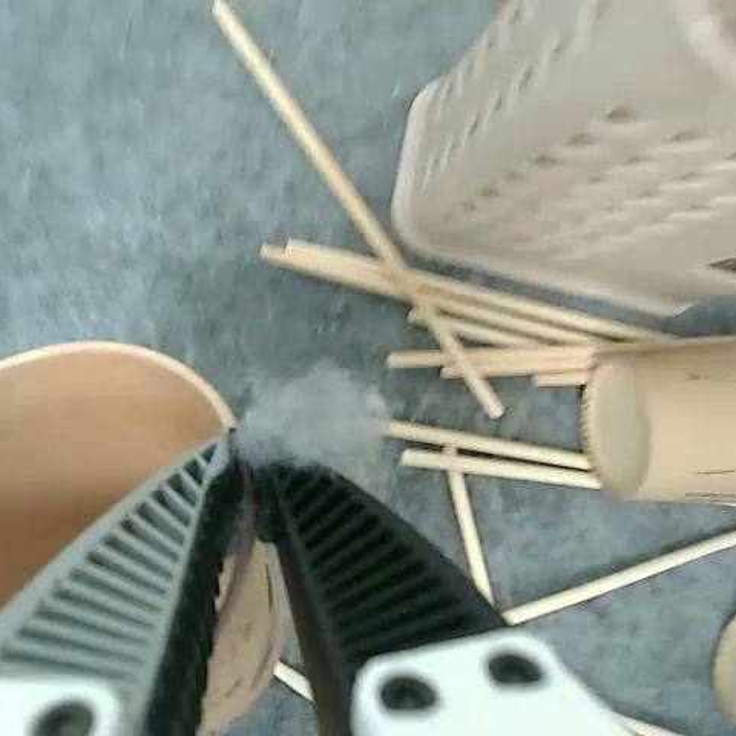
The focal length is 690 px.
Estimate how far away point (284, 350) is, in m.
0.247
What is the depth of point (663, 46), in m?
0.131
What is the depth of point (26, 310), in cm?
23.4
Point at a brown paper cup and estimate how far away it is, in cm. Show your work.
Pixel: (704, 422)
Endpoints: (695, 347), (695, 499)
Size in pixels = 499 - 347 = 152 px
Physical size ≈ 5.3 cm
Depth = focal length * physical size / size in pixels = 690 * 5.3 / 152 = 24.1 cm
